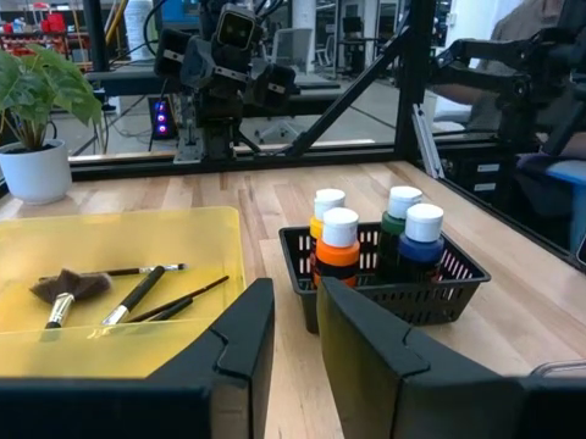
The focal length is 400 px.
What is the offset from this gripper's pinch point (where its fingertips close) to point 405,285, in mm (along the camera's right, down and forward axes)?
(84, 31, 199)

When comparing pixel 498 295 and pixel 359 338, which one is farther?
pixel 498 295

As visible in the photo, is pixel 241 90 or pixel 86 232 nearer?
pixel 86 232

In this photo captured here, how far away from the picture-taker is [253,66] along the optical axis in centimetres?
53.1

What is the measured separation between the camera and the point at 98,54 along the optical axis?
1.091 metres

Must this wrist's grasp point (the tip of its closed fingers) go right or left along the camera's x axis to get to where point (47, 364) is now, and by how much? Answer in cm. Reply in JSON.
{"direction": "left", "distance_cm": 15.9}

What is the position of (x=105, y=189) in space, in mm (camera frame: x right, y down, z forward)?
(-317, -51, 643)

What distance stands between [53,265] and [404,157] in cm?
62.7

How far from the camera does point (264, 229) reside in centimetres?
51.1

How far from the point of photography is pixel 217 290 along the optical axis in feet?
1.266

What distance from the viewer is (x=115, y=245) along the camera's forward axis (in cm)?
40.1

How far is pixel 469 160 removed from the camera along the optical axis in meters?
0.804

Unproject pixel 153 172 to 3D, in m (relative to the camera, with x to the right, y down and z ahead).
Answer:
(-0.256, -0.086, 0.704)

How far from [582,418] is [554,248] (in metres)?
0.505

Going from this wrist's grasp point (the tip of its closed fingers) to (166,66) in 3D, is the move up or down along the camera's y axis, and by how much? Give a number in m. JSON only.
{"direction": "up", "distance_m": 0.223}

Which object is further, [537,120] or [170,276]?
[537,120]

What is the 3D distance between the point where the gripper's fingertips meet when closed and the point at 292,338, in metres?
0.231

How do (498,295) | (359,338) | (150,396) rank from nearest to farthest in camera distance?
(150,396) < (359,338) < (498,295)

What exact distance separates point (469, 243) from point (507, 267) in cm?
5.6

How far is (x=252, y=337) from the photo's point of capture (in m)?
0.070

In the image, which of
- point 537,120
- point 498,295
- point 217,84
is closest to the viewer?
point 498,295

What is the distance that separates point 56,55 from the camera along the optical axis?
1.835ft

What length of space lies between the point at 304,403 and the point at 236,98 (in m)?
0.542

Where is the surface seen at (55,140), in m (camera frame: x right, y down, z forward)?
(-0.384, -0.127, 0.607)

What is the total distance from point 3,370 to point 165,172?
0.508 m

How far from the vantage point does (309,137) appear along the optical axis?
0.733 meters

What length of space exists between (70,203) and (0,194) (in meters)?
0.131
